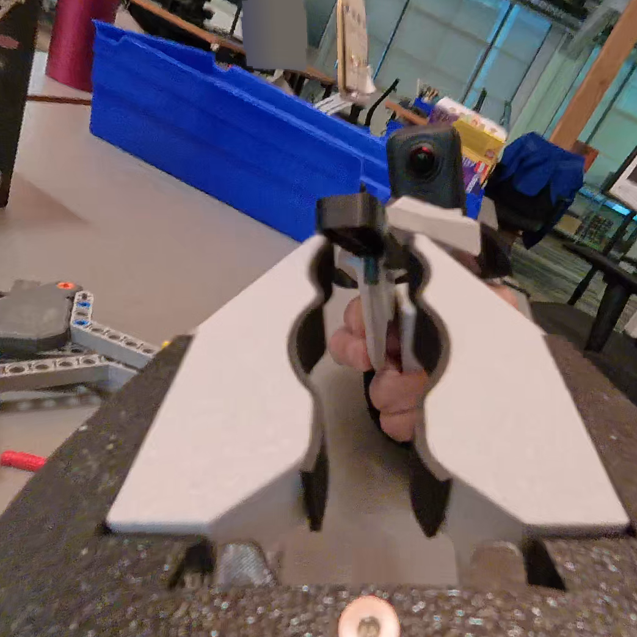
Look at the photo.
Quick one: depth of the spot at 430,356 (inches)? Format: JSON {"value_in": 4}
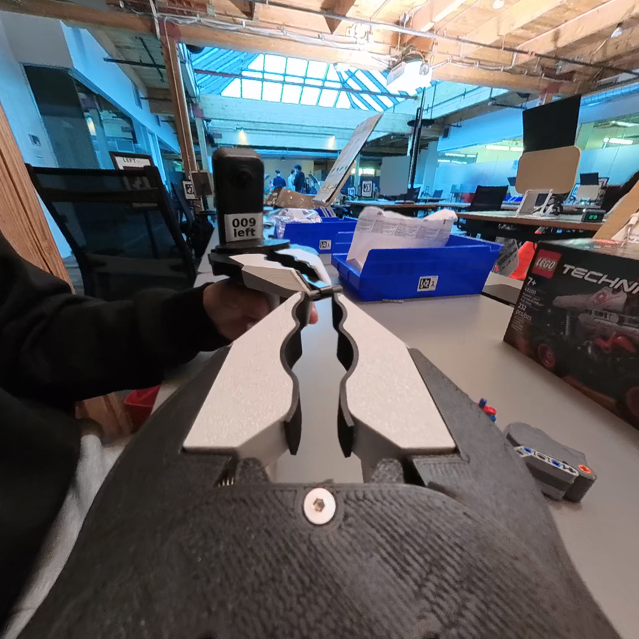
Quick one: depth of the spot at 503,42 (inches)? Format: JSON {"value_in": 183}
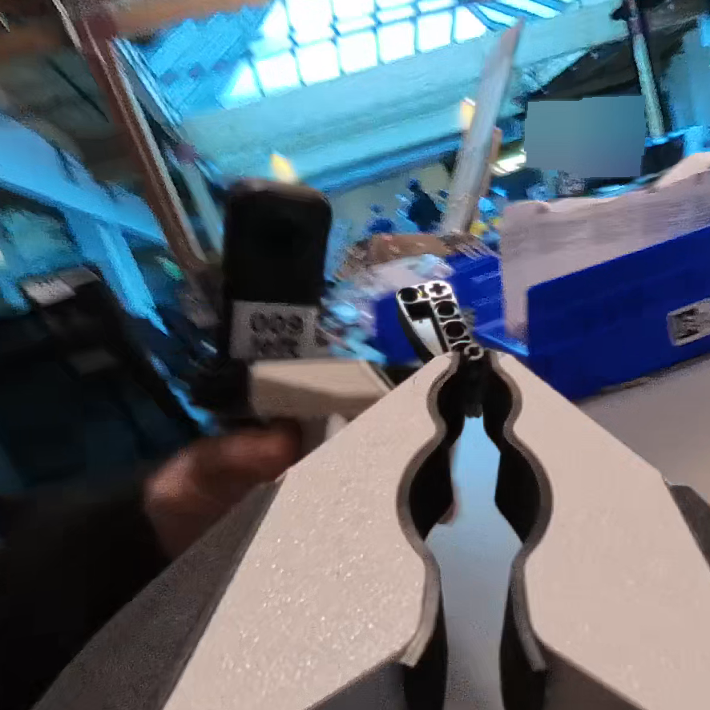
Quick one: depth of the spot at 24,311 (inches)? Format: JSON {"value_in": 47}
